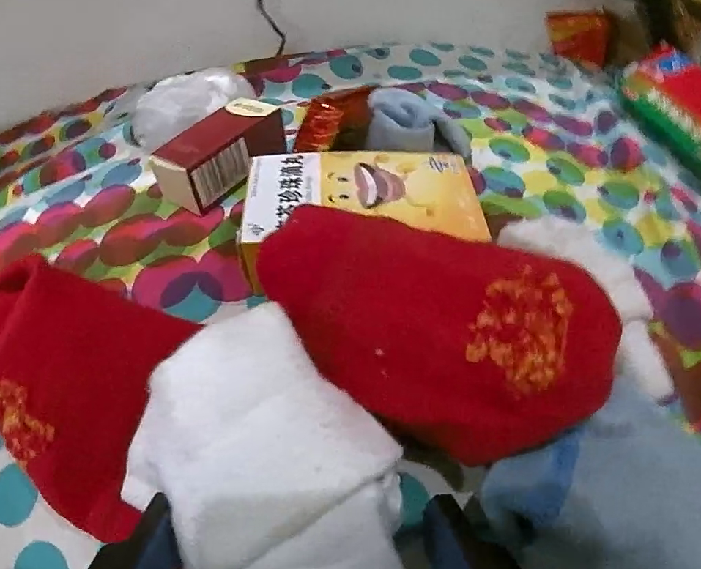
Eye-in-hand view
<question>So how far away from us is the spot at (120, 242) in this picture?
(1) 78 millimetres (2) 121 millimetres (3) 188 millimetres (4) 293 millimetres</question>
<answer>(3) 188 millimetres</answer>
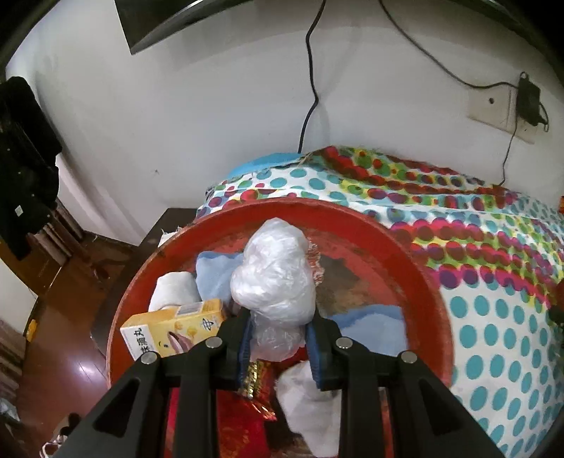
<question>So how far away from us is the spot at (354, 264) in this picture?
(1) 624 millimetres (2) 128 millimetres (3) 368 millimetres (4) 217 millimetres</question>
<answer>(4) 217 millimetres</answer>
